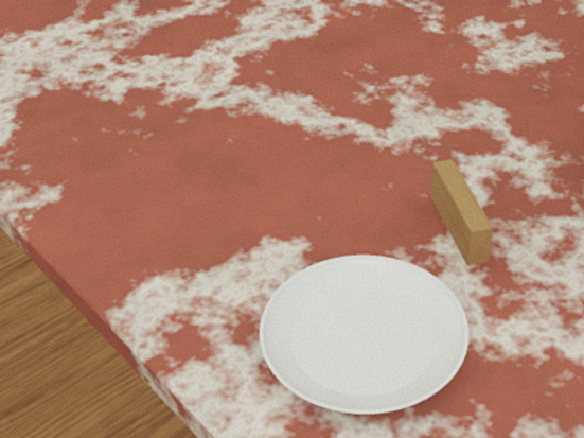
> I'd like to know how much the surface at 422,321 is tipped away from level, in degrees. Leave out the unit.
0
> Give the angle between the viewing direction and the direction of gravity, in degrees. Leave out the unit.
49
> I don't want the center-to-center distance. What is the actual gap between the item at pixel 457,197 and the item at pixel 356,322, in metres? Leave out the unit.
0.034
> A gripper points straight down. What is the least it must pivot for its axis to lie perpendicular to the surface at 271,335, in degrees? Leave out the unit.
29
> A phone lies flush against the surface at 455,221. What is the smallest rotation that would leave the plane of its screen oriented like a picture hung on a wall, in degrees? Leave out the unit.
0
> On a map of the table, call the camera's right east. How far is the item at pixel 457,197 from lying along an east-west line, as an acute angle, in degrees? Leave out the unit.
77
